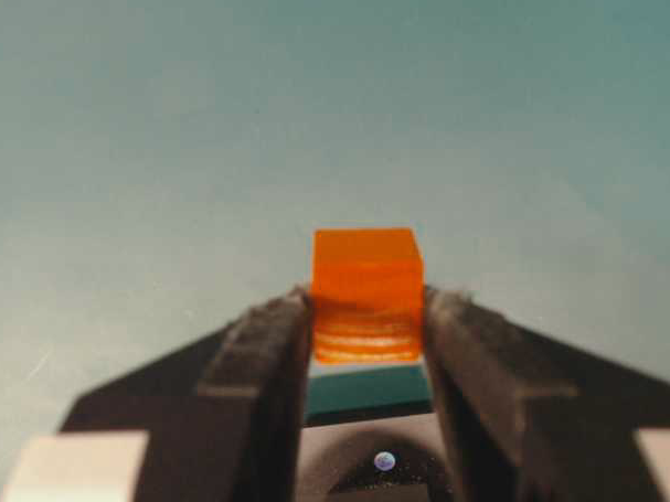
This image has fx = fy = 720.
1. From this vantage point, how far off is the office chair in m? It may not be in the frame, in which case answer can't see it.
can't see it
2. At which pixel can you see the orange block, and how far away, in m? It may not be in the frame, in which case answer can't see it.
column 363, row 289, 0.141 m
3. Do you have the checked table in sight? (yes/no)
No
